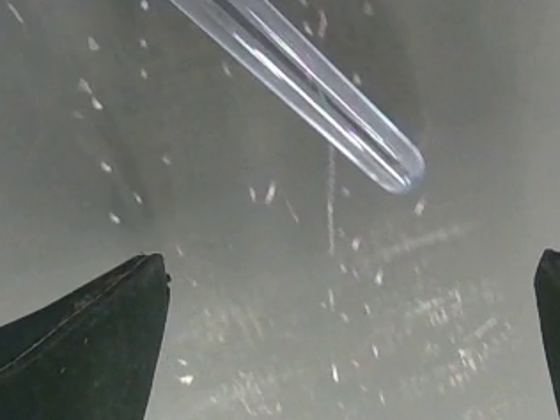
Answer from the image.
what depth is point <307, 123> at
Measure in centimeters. Point <307, 123> sits about 15.7 centimeters away.
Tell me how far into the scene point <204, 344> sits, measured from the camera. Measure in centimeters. Its depth is about 18.2 centimeters.
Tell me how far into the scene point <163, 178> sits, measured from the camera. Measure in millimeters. The depth is 156 millimeters.
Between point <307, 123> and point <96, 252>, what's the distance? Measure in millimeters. Close to 56 millimeters.
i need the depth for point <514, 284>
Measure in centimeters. It's about 19.7 centimeters away.
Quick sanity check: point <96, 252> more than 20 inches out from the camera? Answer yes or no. No
